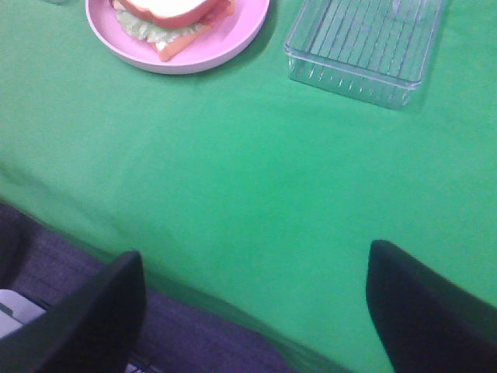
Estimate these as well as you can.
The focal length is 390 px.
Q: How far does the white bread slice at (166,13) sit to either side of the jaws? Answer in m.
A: Left: 0.077 m.
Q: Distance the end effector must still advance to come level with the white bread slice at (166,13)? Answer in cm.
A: 33.1 cm.
